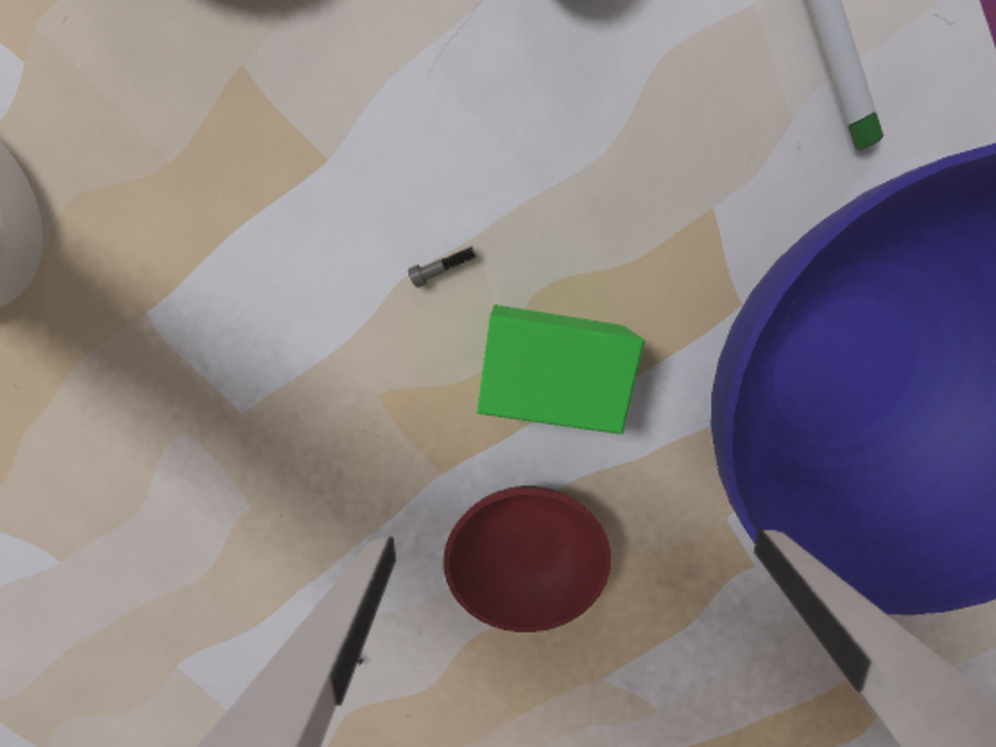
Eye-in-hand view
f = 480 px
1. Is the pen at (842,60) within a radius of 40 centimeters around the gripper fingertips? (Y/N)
Y
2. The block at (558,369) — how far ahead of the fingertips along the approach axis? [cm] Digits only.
10.5
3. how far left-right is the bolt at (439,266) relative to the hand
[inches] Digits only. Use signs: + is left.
+1.8
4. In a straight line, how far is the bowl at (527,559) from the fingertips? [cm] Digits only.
17.8
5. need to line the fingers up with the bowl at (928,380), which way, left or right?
right
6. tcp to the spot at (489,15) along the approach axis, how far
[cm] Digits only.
15.3
